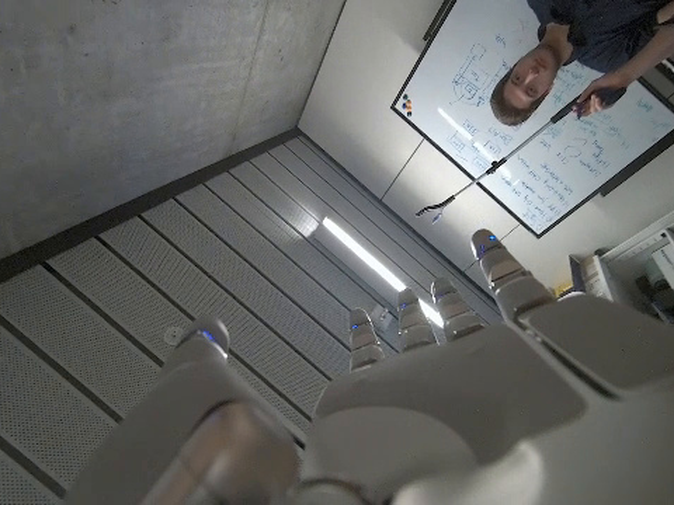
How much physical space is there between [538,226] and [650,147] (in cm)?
57.7

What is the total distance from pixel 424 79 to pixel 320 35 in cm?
76.9

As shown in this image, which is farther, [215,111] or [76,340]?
[215,111]

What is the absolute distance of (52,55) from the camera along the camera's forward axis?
929 millimetres

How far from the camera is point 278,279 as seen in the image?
167.3 centimetres

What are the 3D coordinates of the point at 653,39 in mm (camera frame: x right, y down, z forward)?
(908, -558, 878)

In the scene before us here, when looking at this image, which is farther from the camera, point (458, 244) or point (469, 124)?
point (458, 244)

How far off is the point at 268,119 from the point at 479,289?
1952mm

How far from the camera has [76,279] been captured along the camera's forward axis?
4.167 feet

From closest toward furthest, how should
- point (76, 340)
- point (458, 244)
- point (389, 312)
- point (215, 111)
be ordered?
point (76, 340)
point (215, 111)
point (389, 312)
point (458, 244)

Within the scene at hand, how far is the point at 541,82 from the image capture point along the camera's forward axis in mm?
1176

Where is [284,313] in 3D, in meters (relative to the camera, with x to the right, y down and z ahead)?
(-0.263, 0.286, 1.570)

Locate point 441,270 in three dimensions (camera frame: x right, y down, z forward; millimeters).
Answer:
(815, 129, 2376)

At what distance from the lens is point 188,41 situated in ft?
4.185

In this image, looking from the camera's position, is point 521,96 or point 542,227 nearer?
point 521,96

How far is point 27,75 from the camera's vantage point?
90.9cm

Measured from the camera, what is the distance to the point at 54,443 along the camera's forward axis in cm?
100.2

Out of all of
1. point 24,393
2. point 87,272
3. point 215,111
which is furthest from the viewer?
point 215,111

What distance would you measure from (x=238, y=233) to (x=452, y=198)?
3.709 ft

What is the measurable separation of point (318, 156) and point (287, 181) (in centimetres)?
47.0

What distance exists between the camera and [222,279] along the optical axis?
1.529 meters

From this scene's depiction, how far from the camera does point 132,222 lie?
1.507m

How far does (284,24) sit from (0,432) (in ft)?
6.265
